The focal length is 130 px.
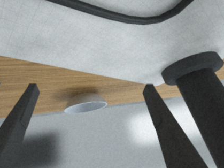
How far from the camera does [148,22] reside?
0.378 ft

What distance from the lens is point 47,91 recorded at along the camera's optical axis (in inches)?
8.72

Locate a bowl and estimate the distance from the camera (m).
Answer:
(85,106), 0.320 m

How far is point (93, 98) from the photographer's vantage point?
0.828 ft

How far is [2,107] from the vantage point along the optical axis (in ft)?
0.813

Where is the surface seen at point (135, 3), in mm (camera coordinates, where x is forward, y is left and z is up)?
(100, -18, 63)

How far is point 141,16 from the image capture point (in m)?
0.113

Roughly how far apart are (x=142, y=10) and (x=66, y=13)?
0.063 meters

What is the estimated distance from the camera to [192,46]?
0.192 meters

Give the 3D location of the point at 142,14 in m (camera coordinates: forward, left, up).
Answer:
(0.113, -0.026, 0.060)

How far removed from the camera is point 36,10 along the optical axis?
8.2 centimetres

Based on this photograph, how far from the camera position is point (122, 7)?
0.330 feet
